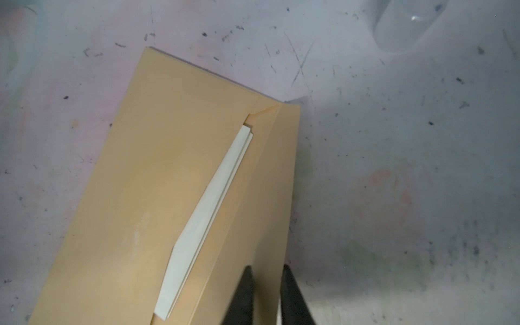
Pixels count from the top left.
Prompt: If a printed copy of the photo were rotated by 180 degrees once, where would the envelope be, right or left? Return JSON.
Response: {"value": "right"}

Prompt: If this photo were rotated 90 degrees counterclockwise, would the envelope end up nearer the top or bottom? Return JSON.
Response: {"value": "bottom"}

